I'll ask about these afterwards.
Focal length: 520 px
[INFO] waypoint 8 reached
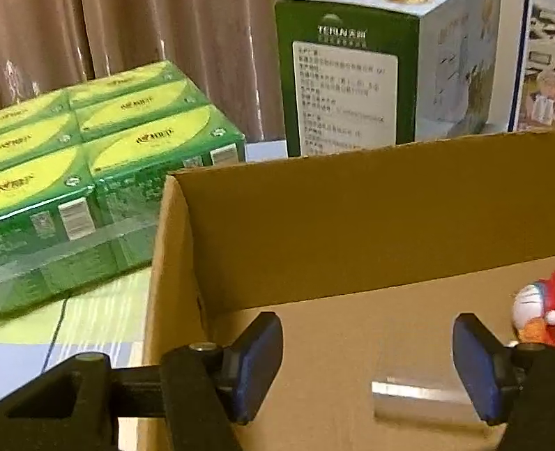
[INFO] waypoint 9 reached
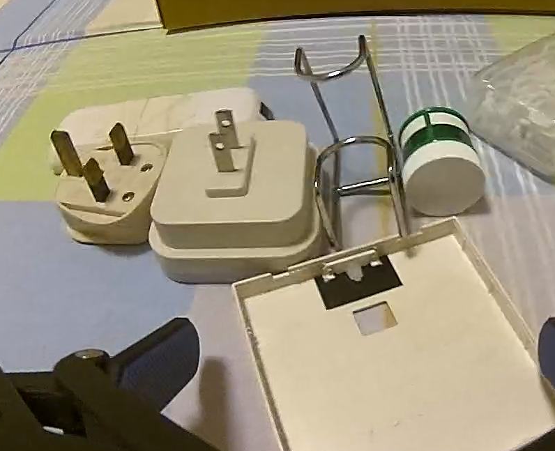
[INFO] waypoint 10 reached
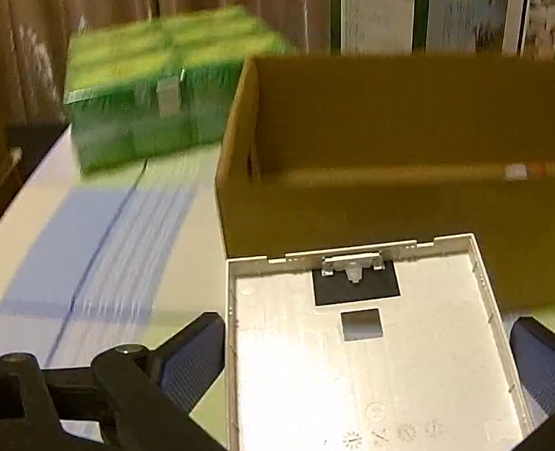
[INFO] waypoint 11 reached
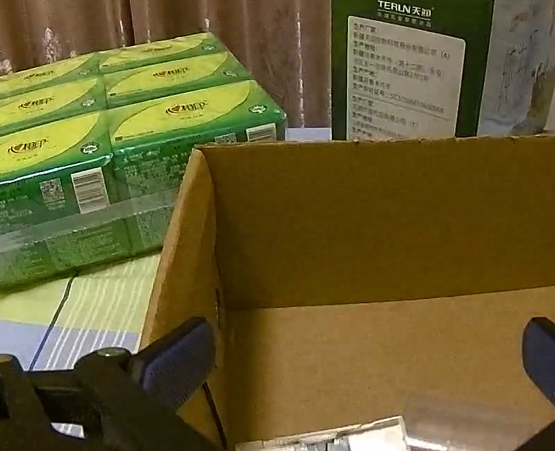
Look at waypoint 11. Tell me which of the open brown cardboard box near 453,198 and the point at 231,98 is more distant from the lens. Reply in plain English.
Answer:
I'd go with the point at 231,98.
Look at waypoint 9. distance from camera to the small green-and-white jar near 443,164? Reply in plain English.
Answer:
Close to 18.1cm.
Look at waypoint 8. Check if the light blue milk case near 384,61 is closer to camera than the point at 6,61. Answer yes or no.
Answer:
yes
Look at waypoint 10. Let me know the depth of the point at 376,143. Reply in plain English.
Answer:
About 51.0cm from the camera.
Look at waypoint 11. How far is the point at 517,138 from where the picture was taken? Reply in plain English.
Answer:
That's 27.3cm.
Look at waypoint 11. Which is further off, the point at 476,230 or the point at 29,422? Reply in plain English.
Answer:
The point at 476,230 is farther.
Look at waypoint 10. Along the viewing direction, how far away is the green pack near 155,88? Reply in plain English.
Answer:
I'd say 52.6cm.
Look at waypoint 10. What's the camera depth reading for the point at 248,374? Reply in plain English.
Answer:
The camera is 15.2cm from the point at 248,374.
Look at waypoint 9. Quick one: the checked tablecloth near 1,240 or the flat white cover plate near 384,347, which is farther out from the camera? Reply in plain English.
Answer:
The farther one is the checked tablecloth.
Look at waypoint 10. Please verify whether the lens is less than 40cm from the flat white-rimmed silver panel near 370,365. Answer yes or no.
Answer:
yes
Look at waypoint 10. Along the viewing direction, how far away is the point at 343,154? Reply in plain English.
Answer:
52.0cm from the camera.
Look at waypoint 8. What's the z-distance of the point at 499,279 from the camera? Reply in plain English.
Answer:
That's 39.6cm.
